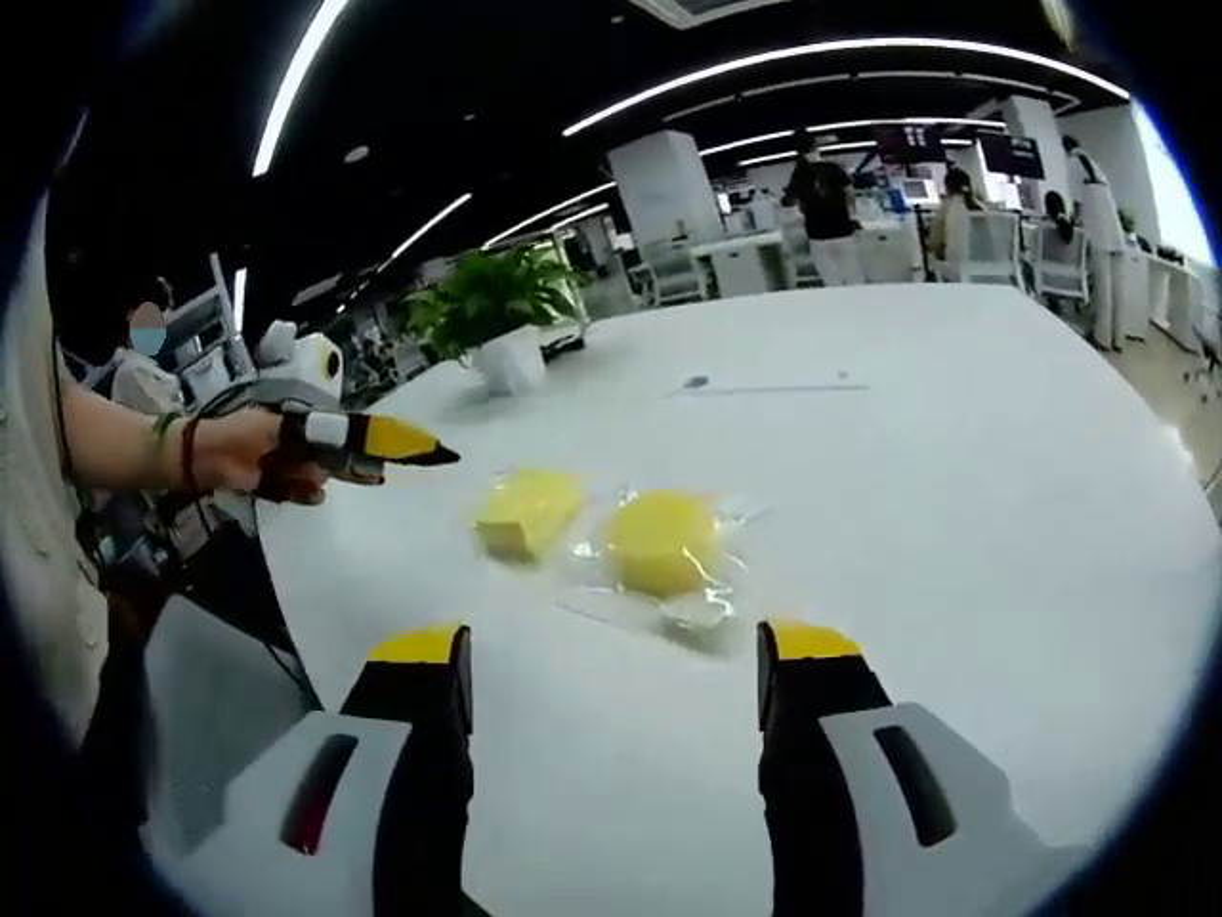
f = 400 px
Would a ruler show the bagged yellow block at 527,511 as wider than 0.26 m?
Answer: no
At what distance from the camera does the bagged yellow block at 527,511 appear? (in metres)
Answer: about 0.353 m
